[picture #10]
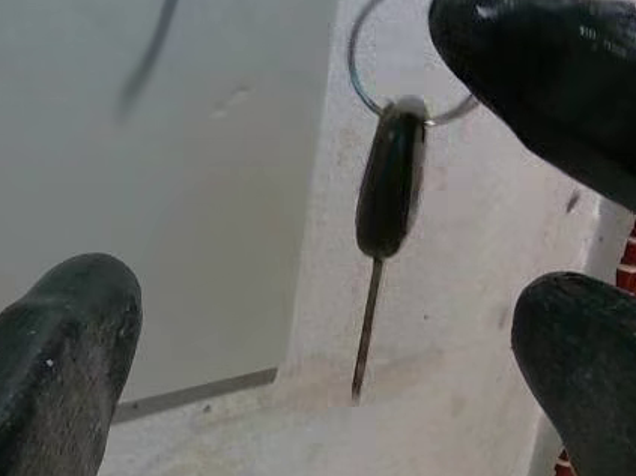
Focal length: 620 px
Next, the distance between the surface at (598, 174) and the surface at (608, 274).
37.5 cm

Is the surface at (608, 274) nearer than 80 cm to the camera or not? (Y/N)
Y

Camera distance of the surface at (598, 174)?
11.9 cm

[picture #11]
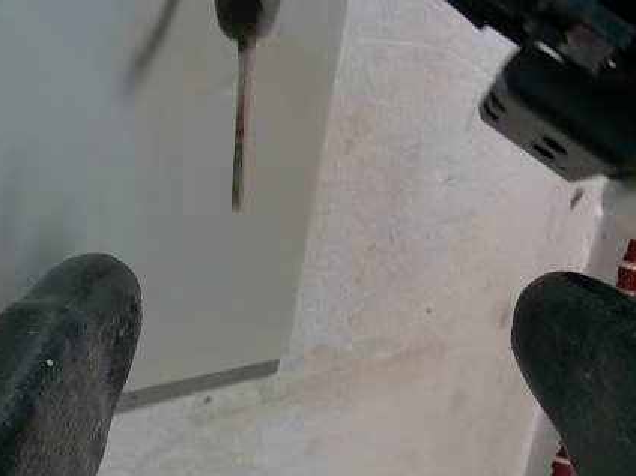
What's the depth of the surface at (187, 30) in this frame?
20.1 cm

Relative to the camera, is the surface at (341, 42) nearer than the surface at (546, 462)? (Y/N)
Y

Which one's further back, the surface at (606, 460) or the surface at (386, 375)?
the surface at (386, 375)

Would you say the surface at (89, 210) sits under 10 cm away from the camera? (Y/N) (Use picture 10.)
N

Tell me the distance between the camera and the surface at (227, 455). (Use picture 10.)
29.1 cm

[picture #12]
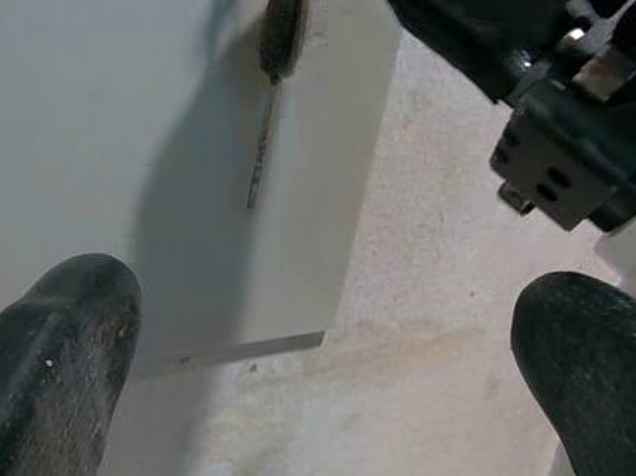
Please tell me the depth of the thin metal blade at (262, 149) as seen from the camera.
22.3 cm

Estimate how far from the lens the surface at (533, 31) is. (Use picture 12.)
14.3 cm

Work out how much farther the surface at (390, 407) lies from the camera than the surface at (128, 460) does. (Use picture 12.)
9.8 cm

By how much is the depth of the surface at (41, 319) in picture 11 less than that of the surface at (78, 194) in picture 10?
13.0 cm

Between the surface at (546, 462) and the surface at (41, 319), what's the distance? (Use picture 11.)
51.2 cm

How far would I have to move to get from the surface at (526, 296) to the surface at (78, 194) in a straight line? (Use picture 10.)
15.3 cm

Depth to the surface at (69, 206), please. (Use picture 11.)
19.4 cm

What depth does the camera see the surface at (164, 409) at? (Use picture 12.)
24.8 cm

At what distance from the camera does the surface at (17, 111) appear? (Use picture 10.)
18.1 cm

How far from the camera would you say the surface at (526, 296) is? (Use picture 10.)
10.2 cm

